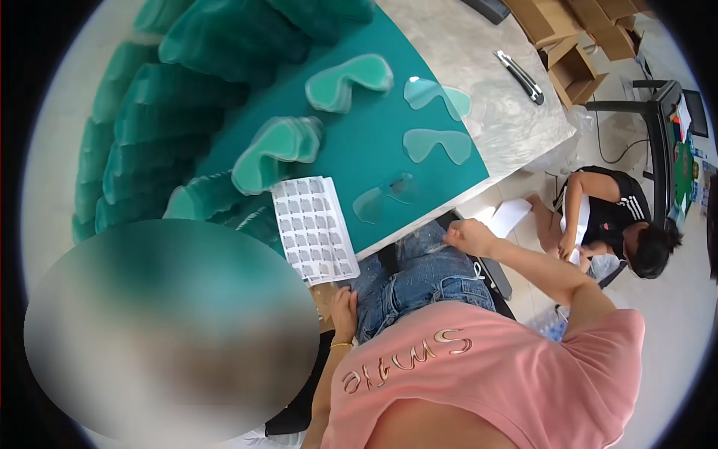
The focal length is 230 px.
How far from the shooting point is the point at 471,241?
0.419 metres

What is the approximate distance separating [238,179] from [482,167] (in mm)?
519

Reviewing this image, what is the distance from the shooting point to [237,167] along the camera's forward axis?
1.180 feet

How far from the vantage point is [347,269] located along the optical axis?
56.9 cm

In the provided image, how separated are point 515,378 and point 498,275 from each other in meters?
0.642

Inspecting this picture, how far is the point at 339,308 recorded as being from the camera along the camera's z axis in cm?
53.1

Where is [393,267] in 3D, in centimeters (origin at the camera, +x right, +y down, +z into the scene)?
(6.2, 12.5, 71.8)

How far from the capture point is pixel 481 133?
18.05 inches

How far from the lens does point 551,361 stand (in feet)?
0.376

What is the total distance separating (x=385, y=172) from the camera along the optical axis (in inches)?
19.98

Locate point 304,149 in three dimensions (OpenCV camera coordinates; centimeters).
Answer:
(-12.0, -13.4, 36.9)

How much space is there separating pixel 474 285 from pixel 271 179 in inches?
17.02

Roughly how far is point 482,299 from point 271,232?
1.581 feet

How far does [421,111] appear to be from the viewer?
44.8 centimetres

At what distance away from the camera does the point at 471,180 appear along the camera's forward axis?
50.2cm

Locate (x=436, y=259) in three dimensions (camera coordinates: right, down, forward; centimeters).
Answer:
(13.6, 6.9, 48.6)

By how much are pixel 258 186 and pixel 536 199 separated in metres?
1.463
